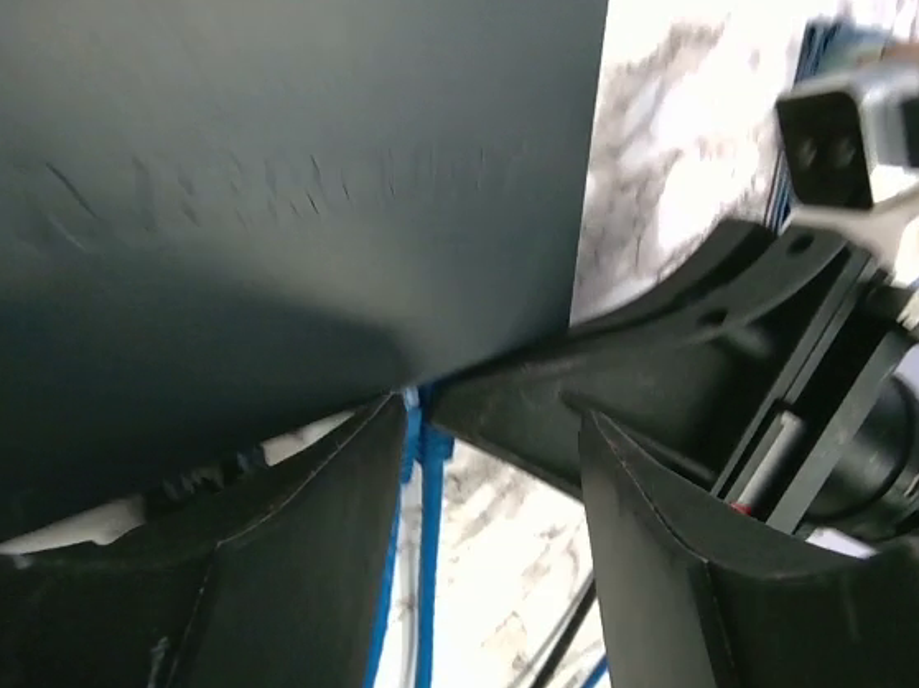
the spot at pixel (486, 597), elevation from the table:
0.0 inches
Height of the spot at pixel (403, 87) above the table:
1.1 inches
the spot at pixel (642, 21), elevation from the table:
0.0 inches
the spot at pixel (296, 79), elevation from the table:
1.1 inches
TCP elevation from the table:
1.7 inches
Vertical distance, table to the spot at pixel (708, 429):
2.7 inches
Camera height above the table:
5.1 inches
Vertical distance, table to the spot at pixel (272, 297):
1.0 inches
